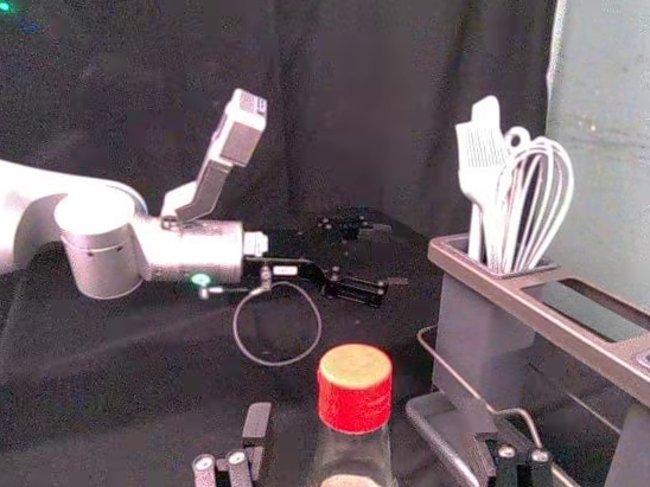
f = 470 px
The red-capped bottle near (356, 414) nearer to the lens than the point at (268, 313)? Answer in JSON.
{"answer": true}

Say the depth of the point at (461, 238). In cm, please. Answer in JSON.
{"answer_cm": 33.6}

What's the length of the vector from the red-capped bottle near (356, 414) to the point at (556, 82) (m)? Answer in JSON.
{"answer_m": 0.873}

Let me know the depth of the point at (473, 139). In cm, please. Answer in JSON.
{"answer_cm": 29.9}

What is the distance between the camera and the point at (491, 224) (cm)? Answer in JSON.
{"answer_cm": 29.9}

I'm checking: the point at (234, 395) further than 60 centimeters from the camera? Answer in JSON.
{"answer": false}

